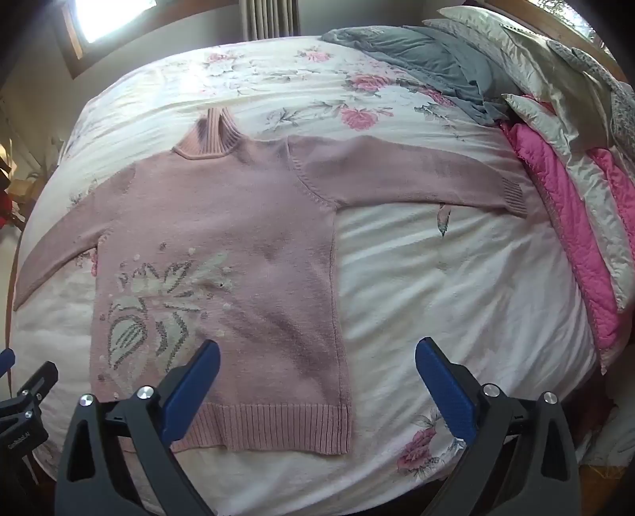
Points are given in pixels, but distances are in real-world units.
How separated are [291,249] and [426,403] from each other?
31.0 centimetres

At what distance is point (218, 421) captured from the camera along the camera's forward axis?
0.885 feet

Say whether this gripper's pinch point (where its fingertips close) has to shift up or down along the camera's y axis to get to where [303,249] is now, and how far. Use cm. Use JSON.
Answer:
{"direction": "up", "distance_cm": 6.7}

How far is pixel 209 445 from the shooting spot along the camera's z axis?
258mm

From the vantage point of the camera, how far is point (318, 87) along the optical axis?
518 mm

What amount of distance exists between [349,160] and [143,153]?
17.98 inches

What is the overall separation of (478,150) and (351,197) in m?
0.35

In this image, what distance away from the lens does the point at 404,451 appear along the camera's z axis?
0.26 meters

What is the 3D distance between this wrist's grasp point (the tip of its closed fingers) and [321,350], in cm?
19.9

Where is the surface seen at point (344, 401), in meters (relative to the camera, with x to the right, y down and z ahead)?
(0.034, 0.177, 0.290)

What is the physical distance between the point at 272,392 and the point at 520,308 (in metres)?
0.46

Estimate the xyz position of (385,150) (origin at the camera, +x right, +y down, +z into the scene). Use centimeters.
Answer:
(12.6, -22.5, 40.9)

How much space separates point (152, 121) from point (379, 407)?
79.5 cm

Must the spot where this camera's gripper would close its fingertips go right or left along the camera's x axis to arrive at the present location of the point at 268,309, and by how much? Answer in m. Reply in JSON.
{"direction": "left", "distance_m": 0.071}

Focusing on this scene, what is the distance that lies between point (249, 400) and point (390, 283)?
26.2 centimetres

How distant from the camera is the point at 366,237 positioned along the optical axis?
0.37 meters

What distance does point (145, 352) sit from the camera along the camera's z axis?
274mm

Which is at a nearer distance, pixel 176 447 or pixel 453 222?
pixel 176 447

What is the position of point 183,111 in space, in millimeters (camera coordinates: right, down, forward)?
(-349, -407, 456)

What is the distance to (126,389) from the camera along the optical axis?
0.24m

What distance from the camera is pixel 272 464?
10.02 inches

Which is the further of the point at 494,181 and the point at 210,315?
the point at 494,181

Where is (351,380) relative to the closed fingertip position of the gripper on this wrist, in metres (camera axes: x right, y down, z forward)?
(0.044, 0.112, 0.173)

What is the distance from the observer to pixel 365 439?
10.71 inches
